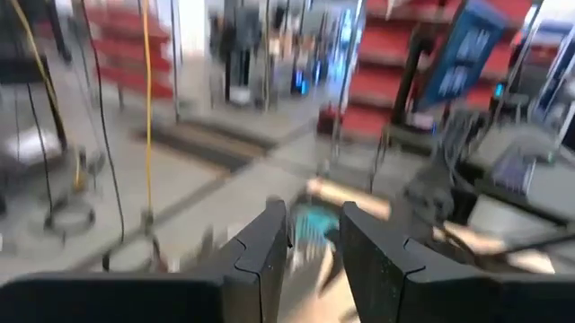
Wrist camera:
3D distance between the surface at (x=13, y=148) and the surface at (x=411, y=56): 2.85 metres
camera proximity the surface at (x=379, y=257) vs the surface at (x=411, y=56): the surface at (x=379, y=257)
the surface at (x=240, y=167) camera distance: 2.76 metres
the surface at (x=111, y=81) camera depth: 3.54 metres
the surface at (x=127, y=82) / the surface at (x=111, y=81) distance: 0.27 metres
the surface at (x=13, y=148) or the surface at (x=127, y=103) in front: the surface at (x=13, y=148)
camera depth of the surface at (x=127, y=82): 3.45 metres
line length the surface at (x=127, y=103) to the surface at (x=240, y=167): 2.17 metres
